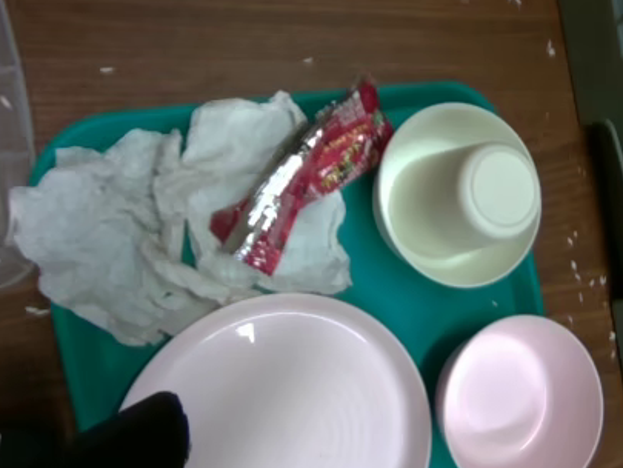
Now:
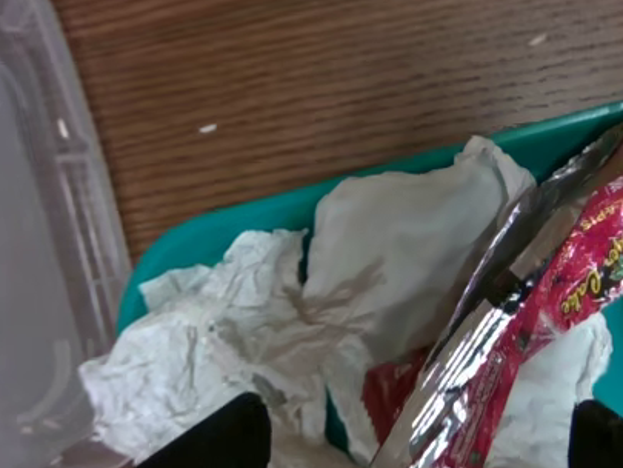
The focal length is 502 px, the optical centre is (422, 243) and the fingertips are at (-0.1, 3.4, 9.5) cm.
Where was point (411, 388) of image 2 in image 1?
[243, 210]
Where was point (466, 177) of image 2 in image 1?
[275, 110]
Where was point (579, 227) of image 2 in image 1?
[329, 140]
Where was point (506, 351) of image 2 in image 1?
[294, 196]
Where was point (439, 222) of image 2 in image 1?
[260, 131]
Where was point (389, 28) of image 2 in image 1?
[231, 39]
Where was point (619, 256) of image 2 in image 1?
[347, 160]
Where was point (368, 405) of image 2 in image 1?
[213, 231]
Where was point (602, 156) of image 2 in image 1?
[339, 105]
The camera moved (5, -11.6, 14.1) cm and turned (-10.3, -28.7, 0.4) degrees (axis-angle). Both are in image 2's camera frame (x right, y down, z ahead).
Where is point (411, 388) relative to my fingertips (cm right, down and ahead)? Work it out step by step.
Match in image 1: (243, 210)
Lens distortion: small
With the camera's turn undone = (243, 210) rotated by (10.3, 28.7, -0.4) degrees = (501, 120)
Shift in y = 120 - 388 = -268 px
Pixels from centre = 120 - 243 = -123 px
Depth = (focal length * move down - pixels from centre * move ahead) / shift = (502 * (-11.6) - (-123) * 14.1) / (-268) = (-5823.2 - (-1734.3)) / (-268) = -4088.9 / (-268) = 15.3 cm
Right of the camera = (x - centre x) * depth / focal length = (411 - 422) * 15.3 / 502 = -0.3 cm
Down from the camera = (y - centre y) * depth / focal length = (388 - 243) * 15.3 / 502 = 4.4 cm
From the fingertips = (right, down, depth) - fingertips = (-0.3, 4.4, 15.3) - (-0.1, 3.4, 9.5) = (-0.2, 1.0, 5.8) cm
Would the fingertips close on that exact spot? no
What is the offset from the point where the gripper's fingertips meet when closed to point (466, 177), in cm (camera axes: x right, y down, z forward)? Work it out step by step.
Match in image 1: (275, 110)
Lens distortion: small
With the camera's turn undone = (275, 110) rotated by (10.3, 28.7, -0.4) degrees = (530, 10)
Shift in y = 10 - 177 = -167 px
Pixels from centre = 10 - 243 = -233 px
Depth = (focal length * move down - pixels from centre * move ahead) / shift = (502 * (-11.6) - (-233) * 14.1) / (-167) = (-5823.2 - (-3285.3)) / (-167) = -2537.9 / (-167) = 15.2 cm
Right of the camera = (x - centre x) * depth / focal length = (466 - 422) * 15.2 / 502 = 1.3 cm
Down from the camera = (y - centre y) * depth / focal length = (177 - 243) * 15.2 / 502 = -2.0 cm
From the fingertips = (right, down, depth) - fingertips = (1.3, -2.0, 15.2) - (-0.1, 3.4, 9.5) = (1.4, -5.4, 5.7) cm
Would the fingertips close on that exact spot? no
